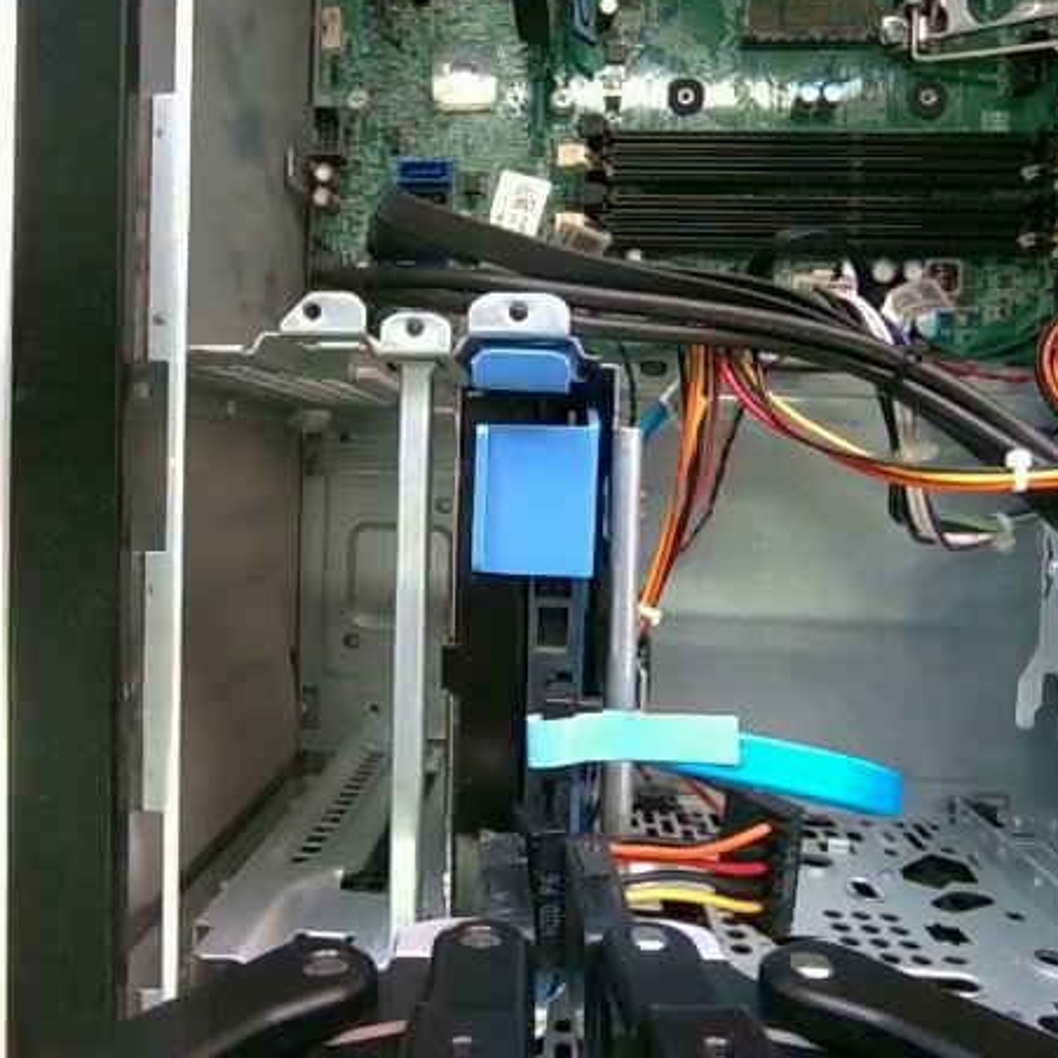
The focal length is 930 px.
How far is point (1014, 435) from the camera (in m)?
0.22
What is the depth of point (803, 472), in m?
0.32
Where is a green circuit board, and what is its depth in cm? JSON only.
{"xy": [674, 31], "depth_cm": 29.5}
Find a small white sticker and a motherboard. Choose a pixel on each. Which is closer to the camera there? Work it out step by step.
Small white sticker: at (519, 202), depth ≈ 23.2 cm
Motherboard: at (681, 97), depth ≈ 29.4 cm
Comparison: 23.2 < 29.4
Closer: small white sticker
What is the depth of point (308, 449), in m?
0.32
